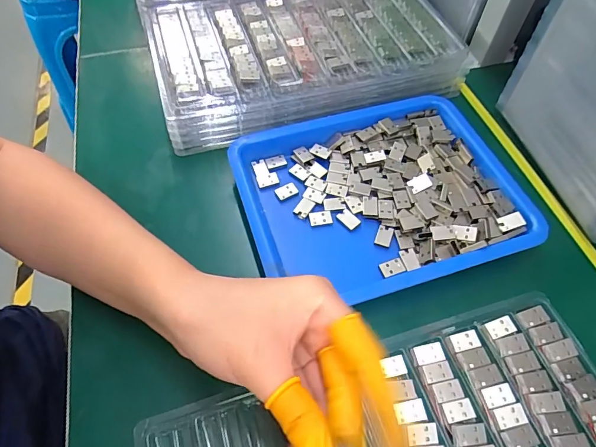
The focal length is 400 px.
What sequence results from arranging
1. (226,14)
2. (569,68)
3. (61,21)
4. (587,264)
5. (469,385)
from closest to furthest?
(469,385) → (587,264) → (569,68) → (226,14) → (61,21)

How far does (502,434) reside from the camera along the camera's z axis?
0.24 m

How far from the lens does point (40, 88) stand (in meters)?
1.59

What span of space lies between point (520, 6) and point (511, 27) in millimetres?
24

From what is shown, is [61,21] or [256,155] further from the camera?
[61,21]

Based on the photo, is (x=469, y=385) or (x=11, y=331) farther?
(x=11, y=331)

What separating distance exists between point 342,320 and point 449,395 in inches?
4.54

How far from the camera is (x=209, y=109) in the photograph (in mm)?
351

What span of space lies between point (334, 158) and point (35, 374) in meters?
0.33

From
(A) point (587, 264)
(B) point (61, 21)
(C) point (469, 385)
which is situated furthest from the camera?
(B) point (61, 21)

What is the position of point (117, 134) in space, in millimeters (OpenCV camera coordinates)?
(-199, -98, 439)

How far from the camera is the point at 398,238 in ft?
1.03

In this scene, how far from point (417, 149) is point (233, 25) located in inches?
8.88

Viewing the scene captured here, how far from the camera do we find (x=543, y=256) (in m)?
0.31

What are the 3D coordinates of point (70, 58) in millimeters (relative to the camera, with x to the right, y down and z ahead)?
(-703, -510, 1227)

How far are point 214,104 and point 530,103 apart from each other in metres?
0.31

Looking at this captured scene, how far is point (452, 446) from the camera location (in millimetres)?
236

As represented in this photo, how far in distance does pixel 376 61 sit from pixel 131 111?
28.0cm

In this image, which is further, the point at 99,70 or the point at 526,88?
the point at 99,70

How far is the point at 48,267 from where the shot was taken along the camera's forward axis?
0.920ft

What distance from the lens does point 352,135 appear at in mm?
364

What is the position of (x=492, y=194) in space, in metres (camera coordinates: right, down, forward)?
(0.157, -0.023, 0.322)

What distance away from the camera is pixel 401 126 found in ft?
1.22
